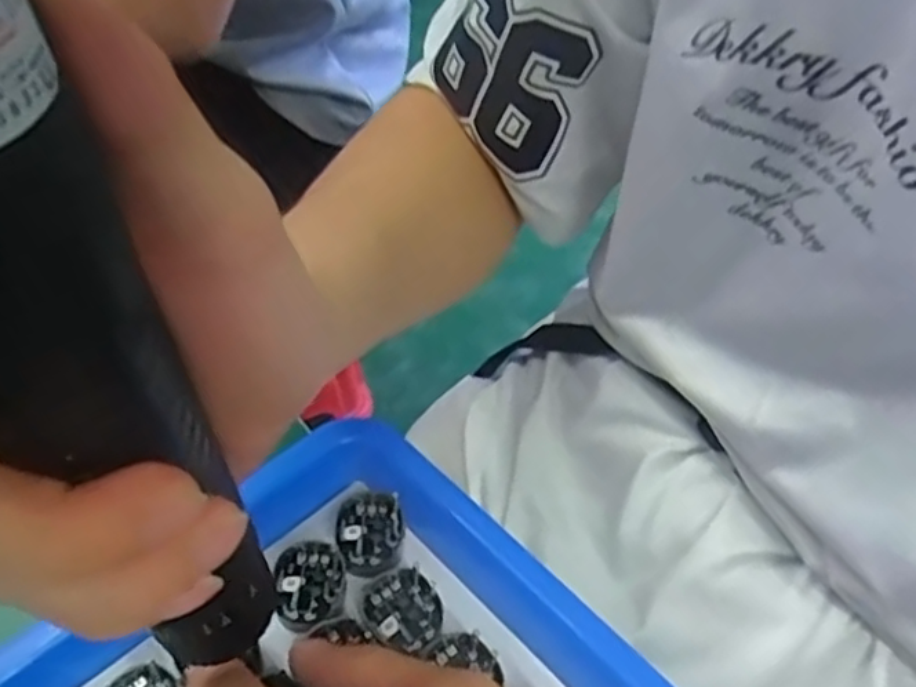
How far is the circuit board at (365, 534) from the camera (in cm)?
28.7
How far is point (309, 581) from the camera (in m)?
0.27
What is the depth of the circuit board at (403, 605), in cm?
27.0
